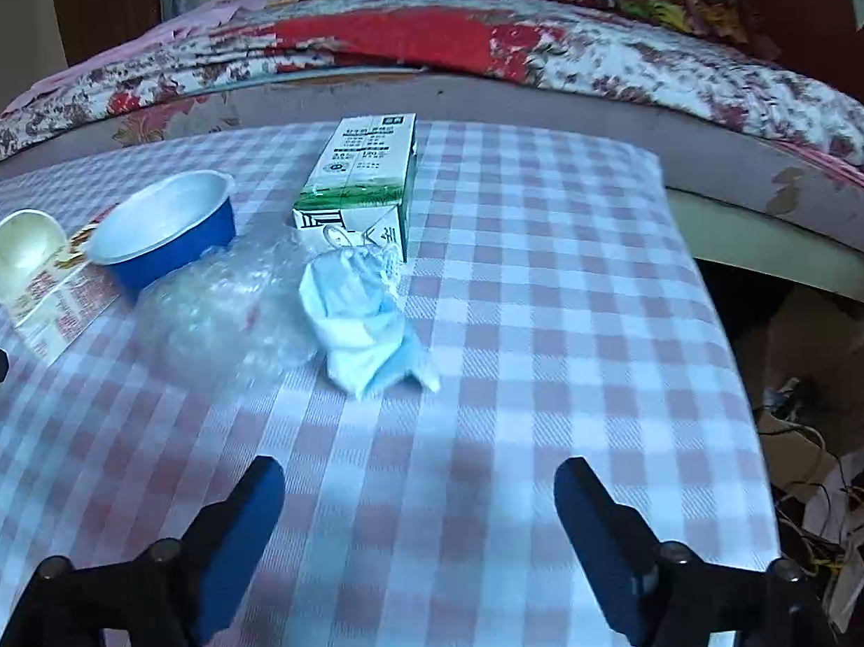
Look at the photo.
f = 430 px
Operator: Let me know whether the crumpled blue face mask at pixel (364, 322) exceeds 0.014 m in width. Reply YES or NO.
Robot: YES.
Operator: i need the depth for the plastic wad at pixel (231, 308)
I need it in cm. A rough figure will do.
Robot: 15 cm.
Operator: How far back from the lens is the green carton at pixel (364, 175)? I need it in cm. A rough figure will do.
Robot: 21 cm.
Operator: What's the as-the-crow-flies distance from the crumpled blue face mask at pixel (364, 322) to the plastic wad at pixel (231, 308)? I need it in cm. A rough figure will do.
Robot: 5 cm.
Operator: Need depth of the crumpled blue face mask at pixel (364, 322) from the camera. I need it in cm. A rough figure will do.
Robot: 15 cm.
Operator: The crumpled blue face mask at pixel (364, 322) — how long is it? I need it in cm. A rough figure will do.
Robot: 5 cm.
